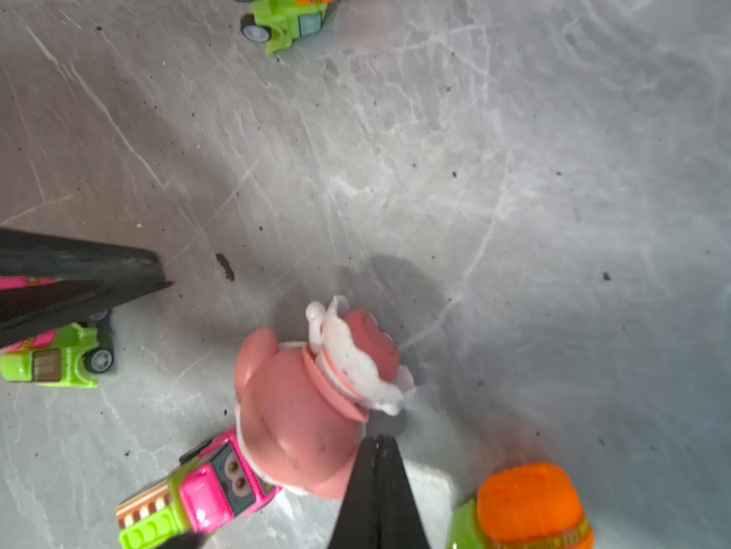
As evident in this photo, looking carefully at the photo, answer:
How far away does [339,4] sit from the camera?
0.125 m

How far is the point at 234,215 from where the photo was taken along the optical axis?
5.64 inches

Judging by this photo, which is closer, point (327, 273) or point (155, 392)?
point (327, 273)

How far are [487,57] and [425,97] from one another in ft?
0.077

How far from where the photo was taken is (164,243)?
0.155 m

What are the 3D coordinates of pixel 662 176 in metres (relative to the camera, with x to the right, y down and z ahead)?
(0.091, -0.028, 0.096)

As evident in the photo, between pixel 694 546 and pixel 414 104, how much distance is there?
0.523ft

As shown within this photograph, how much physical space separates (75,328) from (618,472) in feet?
0.730

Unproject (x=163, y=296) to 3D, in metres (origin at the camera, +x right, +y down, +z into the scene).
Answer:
(-0.093, 0.010, 0.157)

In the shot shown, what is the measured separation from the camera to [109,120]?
0.534 feet

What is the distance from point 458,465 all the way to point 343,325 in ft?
0.225

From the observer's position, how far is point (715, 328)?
0.094 meters

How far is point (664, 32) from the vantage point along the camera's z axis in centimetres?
9.5

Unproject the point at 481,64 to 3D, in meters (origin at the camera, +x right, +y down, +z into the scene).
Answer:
(0.040, -0.068, 0.111)

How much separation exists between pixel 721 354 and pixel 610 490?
0.169 ft

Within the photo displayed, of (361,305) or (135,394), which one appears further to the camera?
(135,394)

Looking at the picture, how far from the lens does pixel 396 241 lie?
122 millimetres

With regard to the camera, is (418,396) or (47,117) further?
(47,117)

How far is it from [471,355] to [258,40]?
13.7 centimetres

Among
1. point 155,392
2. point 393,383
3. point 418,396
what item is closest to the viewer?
point 393,383

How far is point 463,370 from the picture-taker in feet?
0.384

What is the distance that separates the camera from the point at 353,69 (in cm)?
12.5

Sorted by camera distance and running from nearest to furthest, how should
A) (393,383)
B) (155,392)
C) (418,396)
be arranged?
(393,383), (418,396), (155,392)
